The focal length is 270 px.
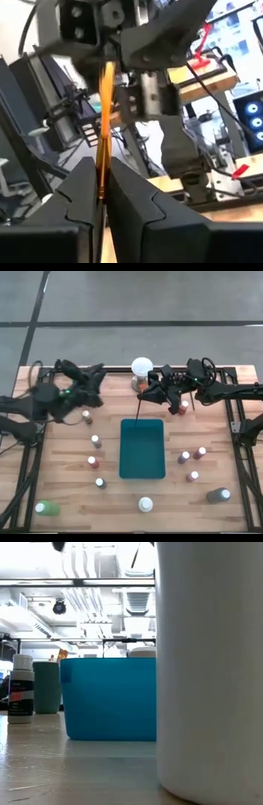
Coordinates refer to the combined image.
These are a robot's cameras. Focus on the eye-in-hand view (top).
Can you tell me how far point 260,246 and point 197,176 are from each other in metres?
0.57

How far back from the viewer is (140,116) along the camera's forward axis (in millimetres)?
237

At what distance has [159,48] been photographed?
8.54 inches

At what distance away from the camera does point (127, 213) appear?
7.4 centimetres

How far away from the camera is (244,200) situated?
58.7cm

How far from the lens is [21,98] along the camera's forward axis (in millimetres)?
3334

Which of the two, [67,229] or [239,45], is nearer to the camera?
[67,229]

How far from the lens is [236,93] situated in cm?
240.0

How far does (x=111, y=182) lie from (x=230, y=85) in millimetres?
1556

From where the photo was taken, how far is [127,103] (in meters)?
0.23

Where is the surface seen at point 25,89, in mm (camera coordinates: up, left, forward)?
(574, 1420, 3408)

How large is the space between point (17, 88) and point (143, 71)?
3495mm

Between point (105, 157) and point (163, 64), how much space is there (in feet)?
0.48

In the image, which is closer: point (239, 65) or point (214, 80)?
point (214, 80)

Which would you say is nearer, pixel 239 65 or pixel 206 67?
pixel 206 67

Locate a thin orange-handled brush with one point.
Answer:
(104, 127)

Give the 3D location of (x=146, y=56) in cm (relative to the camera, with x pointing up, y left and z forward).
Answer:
(6.0, -1.1, 21.6)

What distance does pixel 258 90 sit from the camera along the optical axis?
89.17 inches
